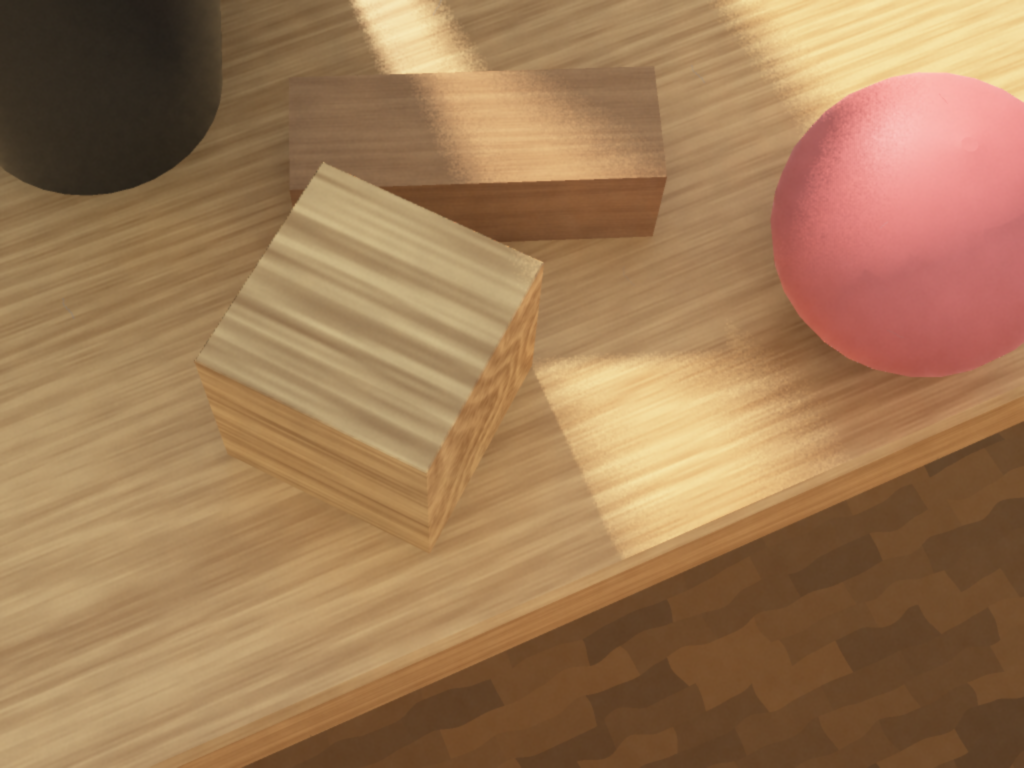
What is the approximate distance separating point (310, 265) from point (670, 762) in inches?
36.76

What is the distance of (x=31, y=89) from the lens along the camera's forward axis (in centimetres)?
32.7

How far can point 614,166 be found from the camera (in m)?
0.355

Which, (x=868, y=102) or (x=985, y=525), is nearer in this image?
(x=868, y=102)

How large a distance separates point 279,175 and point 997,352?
0.570 ft

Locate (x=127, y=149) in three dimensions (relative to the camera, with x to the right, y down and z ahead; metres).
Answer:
(-0.089, -0.054, 0.362)

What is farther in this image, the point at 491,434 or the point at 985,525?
the point at 985,525

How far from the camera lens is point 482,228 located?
372mm

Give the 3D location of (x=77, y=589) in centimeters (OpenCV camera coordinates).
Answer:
(-9.4, 4.5, 34.0)

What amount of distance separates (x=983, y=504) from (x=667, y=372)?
0.978m

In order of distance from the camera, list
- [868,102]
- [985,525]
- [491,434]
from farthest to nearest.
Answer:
[985,525] → [491,434] → [868,102]

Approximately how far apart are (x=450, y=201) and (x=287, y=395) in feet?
0.250

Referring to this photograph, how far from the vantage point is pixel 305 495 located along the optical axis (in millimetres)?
351

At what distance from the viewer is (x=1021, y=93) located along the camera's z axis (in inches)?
15.80

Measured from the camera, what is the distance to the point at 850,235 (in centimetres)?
32.1

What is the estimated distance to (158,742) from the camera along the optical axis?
1.075 feet

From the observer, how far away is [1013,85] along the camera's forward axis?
0.402 metres

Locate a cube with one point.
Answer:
[373,354]
